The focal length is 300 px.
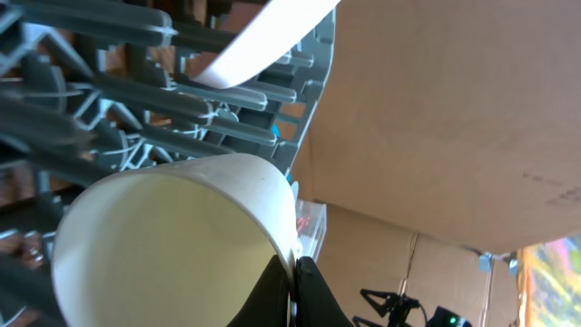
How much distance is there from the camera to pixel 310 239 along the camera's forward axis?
1016 mm

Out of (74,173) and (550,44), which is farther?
(550,44)

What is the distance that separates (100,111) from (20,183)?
57 mm

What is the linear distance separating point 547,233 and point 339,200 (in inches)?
26.77

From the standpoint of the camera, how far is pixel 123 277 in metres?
0.118

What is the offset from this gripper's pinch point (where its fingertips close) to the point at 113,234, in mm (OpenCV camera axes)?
(-70, -6, 21)

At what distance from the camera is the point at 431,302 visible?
44.35 inches

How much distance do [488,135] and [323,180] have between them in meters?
0.630

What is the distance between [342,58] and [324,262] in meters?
0.937

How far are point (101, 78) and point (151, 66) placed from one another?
0.040 meters

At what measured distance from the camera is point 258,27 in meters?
0.138

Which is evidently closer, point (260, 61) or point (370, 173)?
point (260, 61)

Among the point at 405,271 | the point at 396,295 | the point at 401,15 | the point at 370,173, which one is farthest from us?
the point at 405,271

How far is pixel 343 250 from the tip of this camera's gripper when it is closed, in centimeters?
124.3

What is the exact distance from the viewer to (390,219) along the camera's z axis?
1.215 metres

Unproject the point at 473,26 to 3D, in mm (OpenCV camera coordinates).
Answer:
(260, -197, 417)

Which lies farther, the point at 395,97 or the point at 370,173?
the point at 370,173

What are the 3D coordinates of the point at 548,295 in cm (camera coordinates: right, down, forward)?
(94.6, 48.3, 107.4)

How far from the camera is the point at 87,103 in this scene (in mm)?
174

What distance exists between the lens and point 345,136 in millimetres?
804

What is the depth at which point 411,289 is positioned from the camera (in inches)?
45.69

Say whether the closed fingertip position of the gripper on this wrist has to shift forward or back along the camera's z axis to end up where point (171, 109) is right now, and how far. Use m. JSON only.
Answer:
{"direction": "forward", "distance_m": 0.069}

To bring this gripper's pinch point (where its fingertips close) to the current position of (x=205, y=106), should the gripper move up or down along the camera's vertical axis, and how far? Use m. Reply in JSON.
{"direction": "up", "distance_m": 0.064}

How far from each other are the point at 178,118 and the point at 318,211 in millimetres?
699

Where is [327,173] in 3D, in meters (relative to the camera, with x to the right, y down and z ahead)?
(0.130, 0.035, 1.077)

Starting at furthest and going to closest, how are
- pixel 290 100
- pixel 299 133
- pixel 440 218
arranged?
1. pixel 440 218
2. pixel 299 133
3. pixel 290 100

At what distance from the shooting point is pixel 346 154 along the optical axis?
0.894 meters
